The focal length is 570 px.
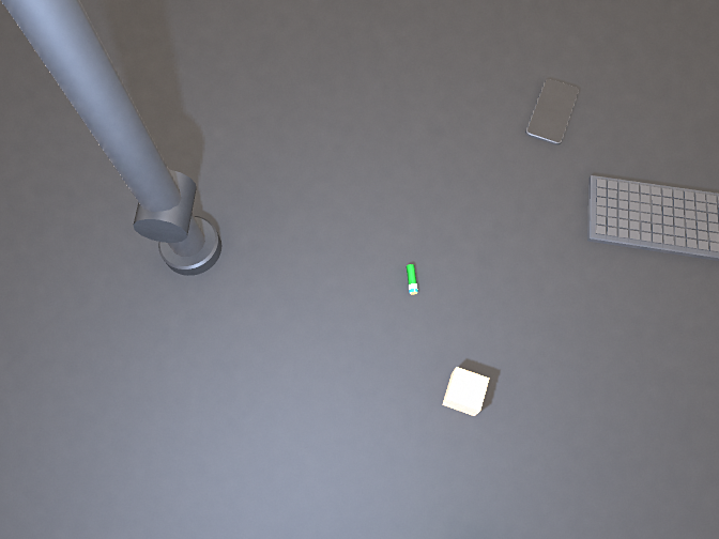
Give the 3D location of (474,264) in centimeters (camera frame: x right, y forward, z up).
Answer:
(19.8, 99.2, 0.8)

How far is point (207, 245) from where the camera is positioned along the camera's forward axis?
0.970 metres

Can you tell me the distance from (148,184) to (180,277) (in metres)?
0.264

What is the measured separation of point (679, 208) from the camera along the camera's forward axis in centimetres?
101.6

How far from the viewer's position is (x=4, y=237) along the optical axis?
101.7 centimetres

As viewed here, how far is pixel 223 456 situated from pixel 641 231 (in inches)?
31.03

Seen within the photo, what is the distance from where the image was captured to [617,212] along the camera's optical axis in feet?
3.331

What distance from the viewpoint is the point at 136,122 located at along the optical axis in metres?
0.669

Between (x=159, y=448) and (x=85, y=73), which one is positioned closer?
(x=85, y=73)

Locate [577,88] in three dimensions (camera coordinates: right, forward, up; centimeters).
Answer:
(42.6, 113.0, 35.4)

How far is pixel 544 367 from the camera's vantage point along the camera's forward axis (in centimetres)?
92.2

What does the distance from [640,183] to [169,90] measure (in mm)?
913

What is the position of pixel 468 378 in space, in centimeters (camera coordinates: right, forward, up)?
(16.3, 86.3, -16.3)

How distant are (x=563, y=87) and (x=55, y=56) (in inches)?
36.23

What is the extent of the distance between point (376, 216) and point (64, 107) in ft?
2.168

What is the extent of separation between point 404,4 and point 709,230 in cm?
74.8

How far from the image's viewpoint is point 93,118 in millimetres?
624

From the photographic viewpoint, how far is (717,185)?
3.451 ft

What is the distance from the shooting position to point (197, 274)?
982 millimetres
